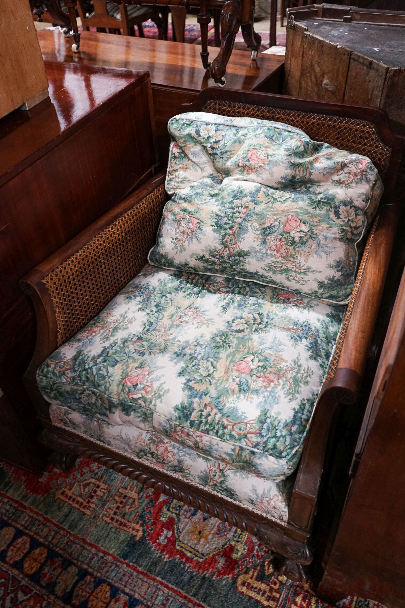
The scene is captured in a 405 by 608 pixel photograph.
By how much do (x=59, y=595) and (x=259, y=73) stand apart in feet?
6.05

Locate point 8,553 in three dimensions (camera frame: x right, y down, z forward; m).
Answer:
(-0.55, 0.71, 1.31)

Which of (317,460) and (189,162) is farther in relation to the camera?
(189,162)

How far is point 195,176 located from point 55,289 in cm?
56

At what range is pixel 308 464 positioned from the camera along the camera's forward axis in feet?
3.29

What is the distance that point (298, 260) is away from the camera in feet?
4.15

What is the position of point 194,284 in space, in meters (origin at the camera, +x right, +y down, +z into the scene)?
(-0.03, -0.06, 1.42)

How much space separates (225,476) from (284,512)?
0.51 ft

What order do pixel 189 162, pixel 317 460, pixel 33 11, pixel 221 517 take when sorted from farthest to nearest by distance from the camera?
pixel 33 11, pixel 189 162, pixel 221 517, pixel 317 460

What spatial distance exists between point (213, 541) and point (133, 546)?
224 millimetres

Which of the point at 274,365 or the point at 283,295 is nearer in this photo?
the point at 274,365

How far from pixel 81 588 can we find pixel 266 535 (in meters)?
0.52

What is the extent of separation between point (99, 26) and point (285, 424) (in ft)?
11.5

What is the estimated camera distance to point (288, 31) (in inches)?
67.4

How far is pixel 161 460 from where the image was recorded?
46.7 inches

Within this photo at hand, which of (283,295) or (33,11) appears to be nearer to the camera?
(283,295)

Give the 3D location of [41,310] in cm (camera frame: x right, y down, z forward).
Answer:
(-42, 2, 121)

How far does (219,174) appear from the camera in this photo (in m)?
1.44

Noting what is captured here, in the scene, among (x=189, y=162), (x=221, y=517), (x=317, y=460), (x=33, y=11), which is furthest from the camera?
(x=33, y=11)

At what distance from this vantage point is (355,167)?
48.7 inches

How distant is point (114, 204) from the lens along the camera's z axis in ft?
5.15

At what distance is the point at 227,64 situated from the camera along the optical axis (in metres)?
1.80

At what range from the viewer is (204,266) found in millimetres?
1395
